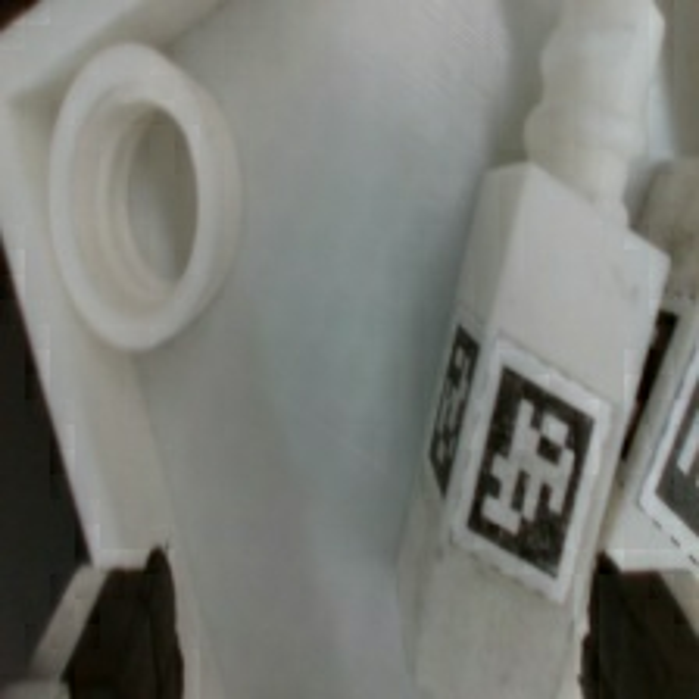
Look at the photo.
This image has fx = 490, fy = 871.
**Give me the range from the camera to the spot at pixel (304, 229). I need it in mm.**
127 mm.

**In this picture, how far from the camera is the spot at pixel (335, 622)? I need it in mm.**
138 mm.

**Q: distance between the spot at pixel (479, 469) and the spot at pixel (304, 229)? I need it in mm.**
55 mm.

**What depth would a depth sensor at the camera report for the spot at pixel (335, 616)? I need it in mm.**
137 mm.

